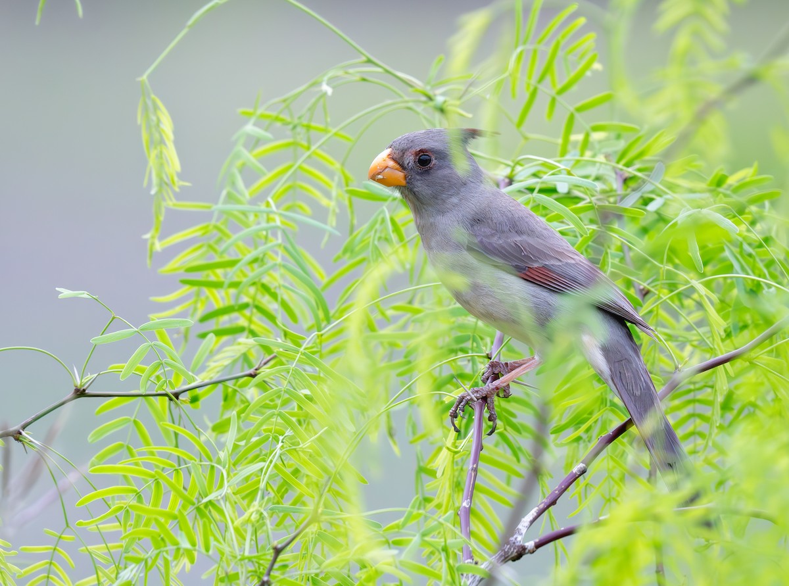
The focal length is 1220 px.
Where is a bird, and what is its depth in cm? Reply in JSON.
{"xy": [522, 279], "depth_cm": 54.5}
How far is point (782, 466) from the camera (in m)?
0.282
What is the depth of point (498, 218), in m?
0.566
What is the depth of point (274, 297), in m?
0.465
